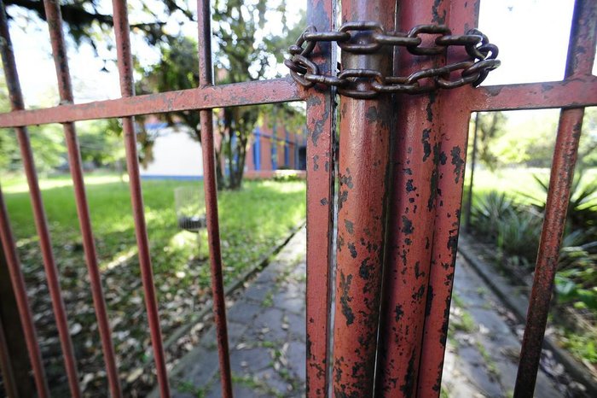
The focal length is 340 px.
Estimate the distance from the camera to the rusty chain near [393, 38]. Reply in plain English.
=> The z-distance from the camera to the rusty chain near [393, 38] is 12.9 in.
